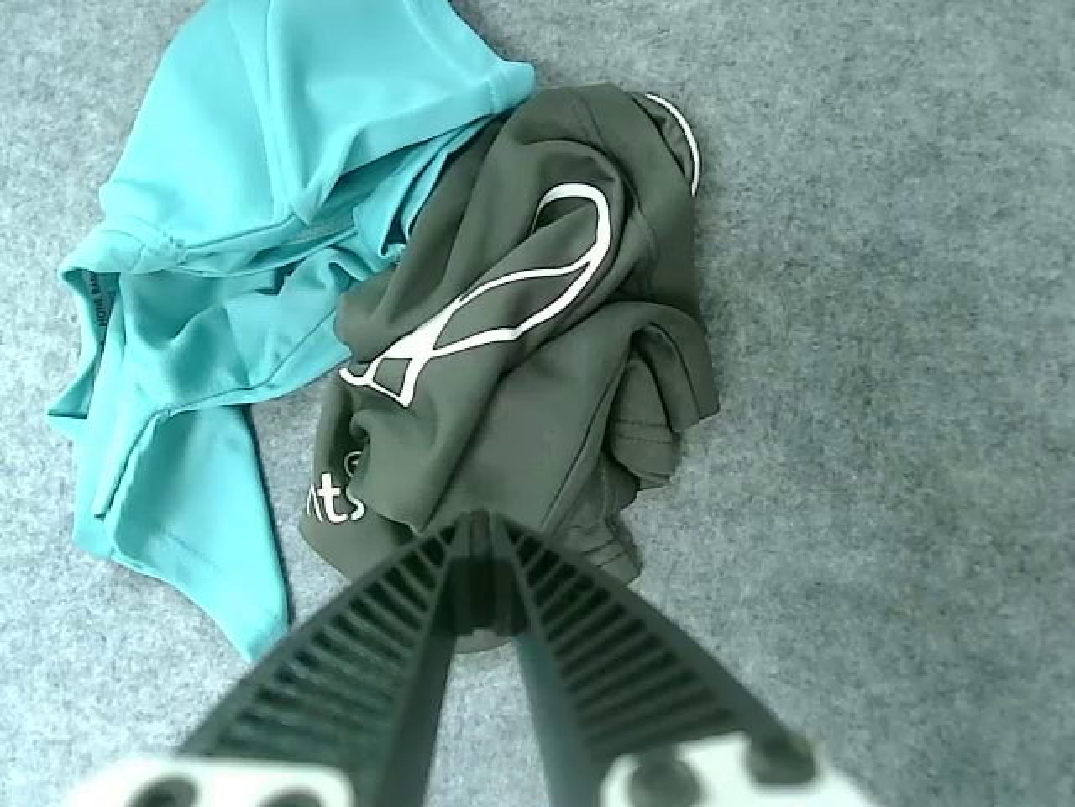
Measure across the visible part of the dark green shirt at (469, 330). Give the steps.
Actual size ≈ 11.5 cm
Opposite edges: (336, 327), (704, 336)
Apparent size = √((704 - 336)² + (336 - 327)²) = 368 px
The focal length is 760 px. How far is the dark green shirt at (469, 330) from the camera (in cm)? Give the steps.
Depth = focal length · actual size / apparent size = 760 · 11.5 / 368 = 23.8 cm
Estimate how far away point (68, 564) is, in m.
0.27
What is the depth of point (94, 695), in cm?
27.4
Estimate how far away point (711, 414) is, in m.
0.25
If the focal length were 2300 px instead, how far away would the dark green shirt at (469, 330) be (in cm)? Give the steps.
Depth = focal length · actual size / apparent size = 2300 · 11.5 / 368 = 71.9 cm
